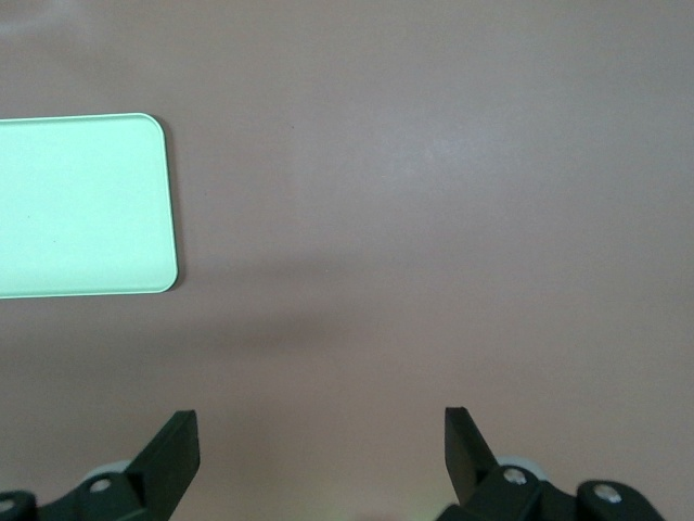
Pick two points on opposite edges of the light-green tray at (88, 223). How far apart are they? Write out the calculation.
Real size ~ 26.7 cm
Edge pixels: (82, 116), (88, 294)
Apparent size = sqrt((88 - 82)**2 + (294 - 116)**2) = 178 px
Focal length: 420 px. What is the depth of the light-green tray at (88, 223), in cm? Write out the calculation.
Depth = focal length * real size / apparent size = 420 * 26.7 / 178 = 63.0 cm
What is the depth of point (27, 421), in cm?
68.8
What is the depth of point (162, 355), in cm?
66.5
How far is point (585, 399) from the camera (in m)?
0.657
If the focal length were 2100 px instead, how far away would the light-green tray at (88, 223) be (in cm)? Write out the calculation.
Depth = focal length * real size / apparent size = 2100 * 26.7 / 178 = 315.0 cm
